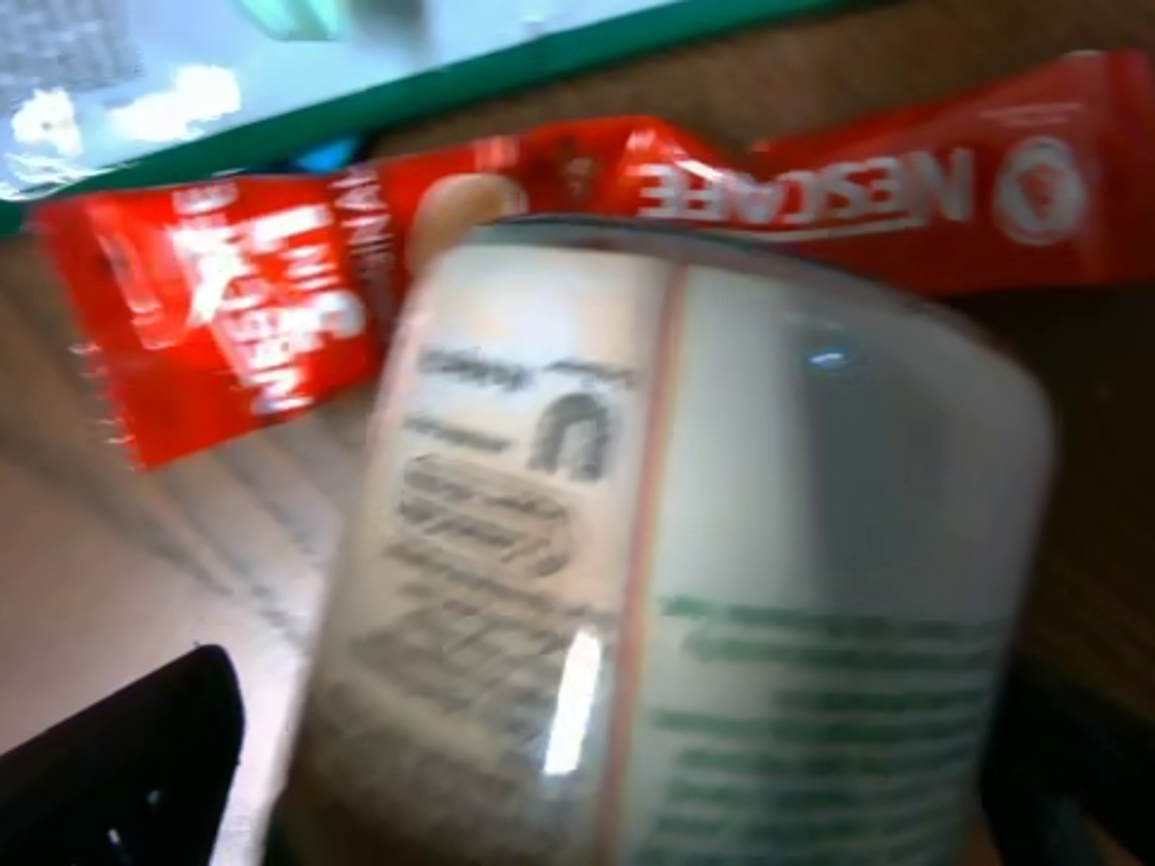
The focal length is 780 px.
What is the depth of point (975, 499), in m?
0.063
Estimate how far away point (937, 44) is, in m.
0.125
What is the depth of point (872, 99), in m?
0.125
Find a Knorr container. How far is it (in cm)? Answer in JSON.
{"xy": [679, 578], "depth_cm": 5.4}
